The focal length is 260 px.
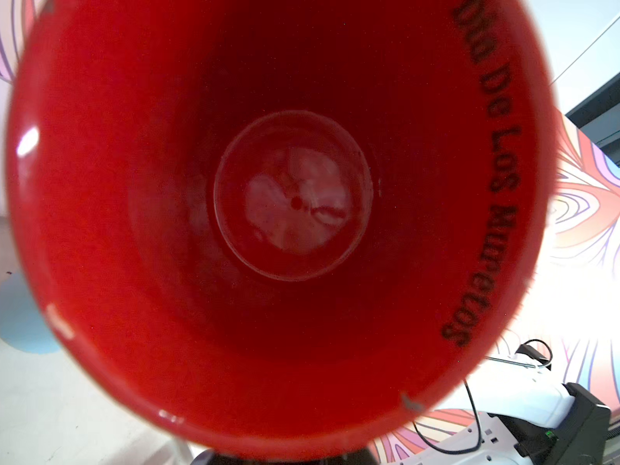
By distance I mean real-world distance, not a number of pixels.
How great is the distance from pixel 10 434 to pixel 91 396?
61 mm

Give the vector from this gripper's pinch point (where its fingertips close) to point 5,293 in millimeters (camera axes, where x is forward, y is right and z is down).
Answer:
(116, -264, 1)

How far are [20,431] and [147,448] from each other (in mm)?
116

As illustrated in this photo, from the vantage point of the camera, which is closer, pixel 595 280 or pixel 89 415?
pixel 89 415

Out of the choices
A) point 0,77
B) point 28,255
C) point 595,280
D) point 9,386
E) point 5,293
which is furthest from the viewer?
point 595,280

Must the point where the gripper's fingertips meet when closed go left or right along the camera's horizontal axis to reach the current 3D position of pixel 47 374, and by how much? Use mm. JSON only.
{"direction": "left", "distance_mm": 224}

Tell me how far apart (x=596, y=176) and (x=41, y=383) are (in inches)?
41.73

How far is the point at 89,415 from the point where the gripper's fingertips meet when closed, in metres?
0.261

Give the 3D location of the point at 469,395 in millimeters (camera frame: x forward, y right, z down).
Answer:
(318, 181, 175)

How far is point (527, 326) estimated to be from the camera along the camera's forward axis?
2.195ft

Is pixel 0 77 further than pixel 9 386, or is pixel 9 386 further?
pixel 0 77

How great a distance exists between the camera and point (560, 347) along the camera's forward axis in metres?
0.655

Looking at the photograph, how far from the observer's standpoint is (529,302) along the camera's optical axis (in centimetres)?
67.4

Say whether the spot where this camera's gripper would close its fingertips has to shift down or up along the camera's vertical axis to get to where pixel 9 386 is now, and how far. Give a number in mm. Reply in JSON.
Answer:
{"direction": "down", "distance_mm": 64}

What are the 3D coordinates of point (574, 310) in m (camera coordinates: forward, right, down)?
(0.658, 0.609, 0.168)

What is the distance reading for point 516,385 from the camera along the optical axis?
1.074ft

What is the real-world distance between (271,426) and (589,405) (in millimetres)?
439

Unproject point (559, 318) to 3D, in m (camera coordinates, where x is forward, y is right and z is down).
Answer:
(0.661, 0.578, 0.188)

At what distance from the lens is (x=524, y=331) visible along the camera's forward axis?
66.9 centimetres

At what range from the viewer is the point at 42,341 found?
215 millimetres

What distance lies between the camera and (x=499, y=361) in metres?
0.362

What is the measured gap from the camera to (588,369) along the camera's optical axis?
0.643m

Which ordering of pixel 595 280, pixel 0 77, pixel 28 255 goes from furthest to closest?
pixel 595 280 > pixel 0 77 > pixel 28 255

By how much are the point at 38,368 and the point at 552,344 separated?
92.5 centimetres

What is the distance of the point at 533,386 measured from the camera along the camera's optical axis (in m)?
0.333

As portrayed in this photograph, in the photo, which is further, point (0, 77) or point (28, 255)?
point (0, 77)

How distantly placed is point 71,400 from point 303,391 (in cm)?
28.8
